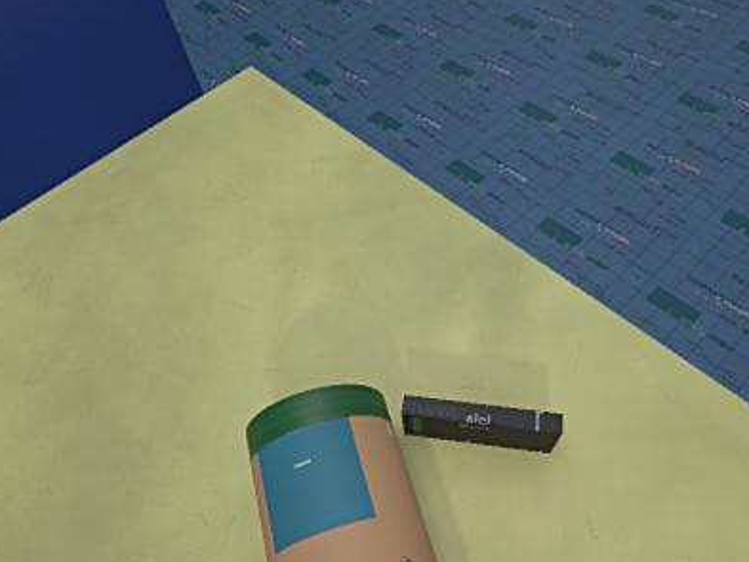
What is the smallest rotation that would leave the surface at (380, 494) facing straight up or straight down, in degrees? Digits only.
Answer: 36
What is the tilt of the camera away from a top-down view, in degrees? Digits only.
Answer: 35
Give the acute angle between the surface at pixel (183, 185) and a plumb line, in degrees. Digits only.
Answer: 90
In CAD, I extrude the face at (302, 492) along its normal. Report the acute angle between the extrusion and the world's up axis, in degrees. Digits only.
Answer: 16
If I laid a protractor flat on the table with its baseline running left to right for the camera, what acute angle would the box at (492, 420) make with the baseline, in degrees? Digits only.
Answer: 10
